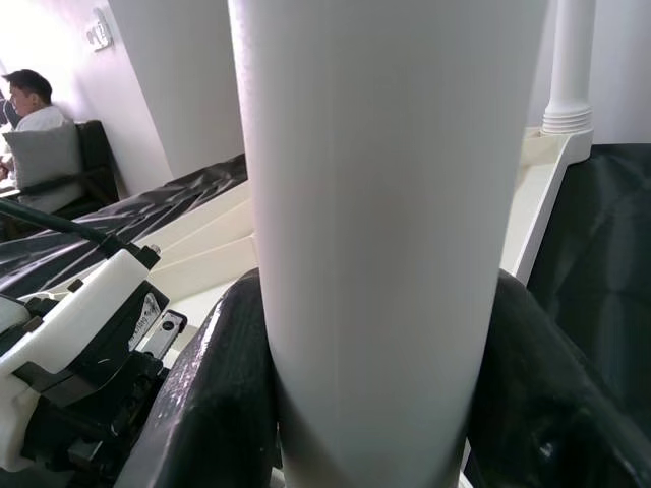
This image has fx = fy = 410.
Operator: Give me the depth of the spot at pixel (80, 292).
(1) 3.4 in
(2) 2.1 in
(3) 9.1 in
(4) 5.6 in
Robot: (4)
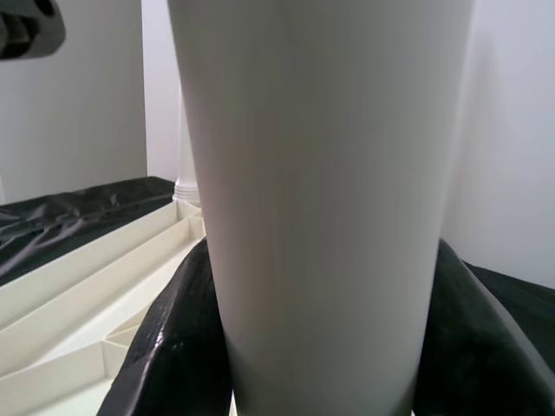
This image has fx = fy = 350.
Operator: Give me the depth of the leg at (321, 173).
(1) 2.2 in
(2) 0.3 in
(3) 0.6 in
(4) 1.1 in
Robot: (1)
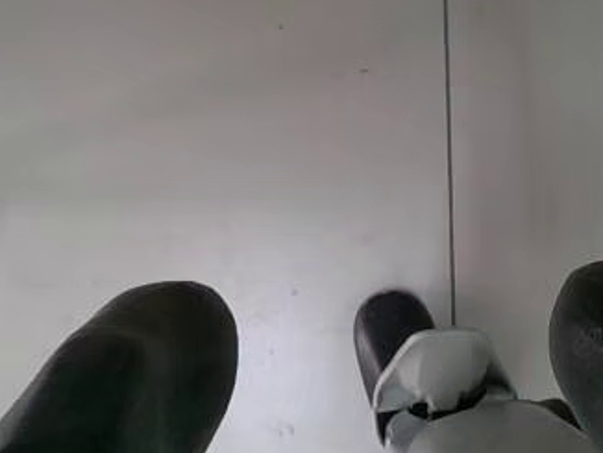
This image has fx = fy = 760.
Operator: Give me the depth of the spot at pixel (563, 196).
(1) 7.6 in
(2) 24.6 in
(3) 13.7 in
(4) 4.2 in
Robot: (2)
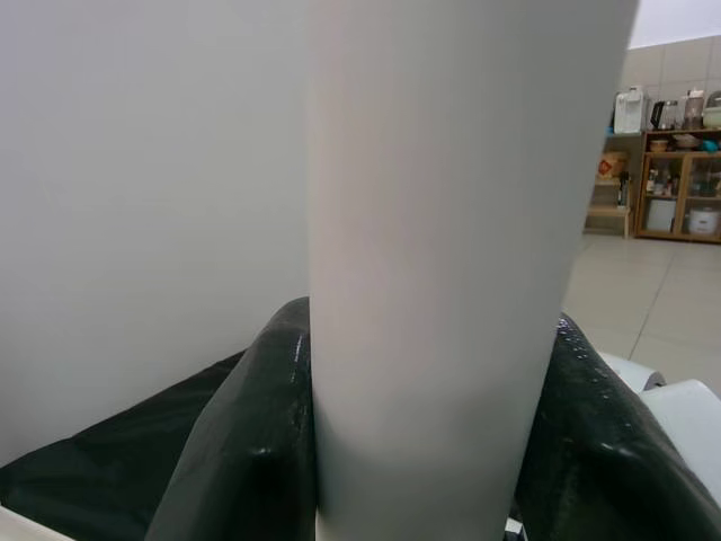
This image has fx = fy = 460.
Operator: Give me the depth of the leg at (451, 225).
(1) 1.0 in
(2) 2.0 in
Robot: (2)
